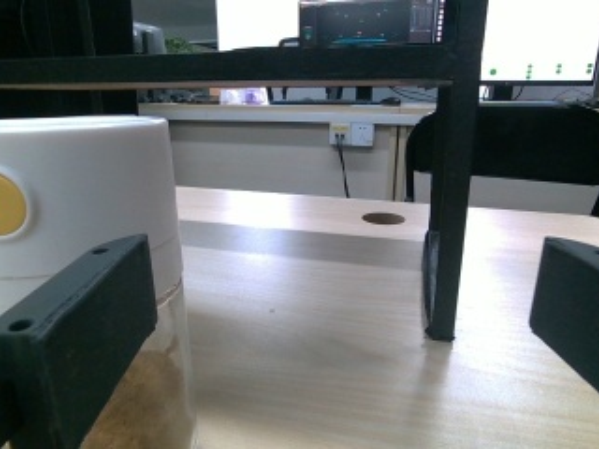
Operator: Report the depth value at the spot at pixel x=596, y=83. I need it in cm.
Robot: 156 cm
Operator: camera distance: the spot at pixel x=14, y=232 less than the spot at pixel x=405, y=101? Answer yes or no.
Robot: Yes
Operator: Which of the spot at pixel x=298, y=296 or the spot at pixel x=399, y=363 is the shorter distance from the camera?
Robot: The spot at pixel x=399, y=363
